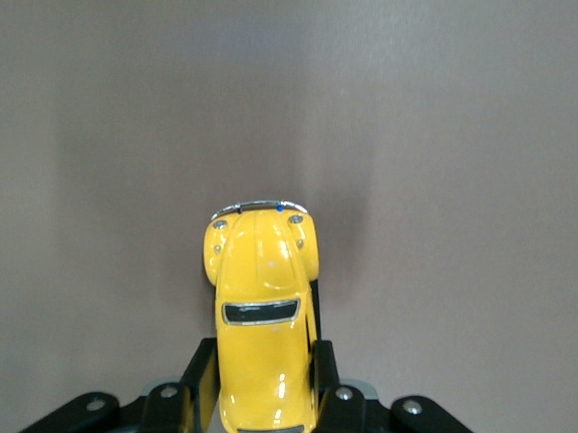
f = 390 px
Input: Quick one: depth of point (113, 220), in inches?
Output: 6.9 inches
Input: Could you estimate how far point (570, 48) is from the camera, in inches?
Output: 6.7 inches
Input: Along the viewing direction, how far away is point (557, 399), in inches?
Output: 7.1 inches
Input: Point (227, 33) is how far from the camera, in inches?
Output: 6.7 inches
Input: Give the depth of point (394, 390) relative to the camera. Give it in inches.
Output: 7.0 inches
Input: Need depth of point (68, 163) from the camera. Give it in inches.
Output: 6.8 inches
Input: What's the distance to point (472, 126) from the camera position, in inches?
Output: 6.8 inches
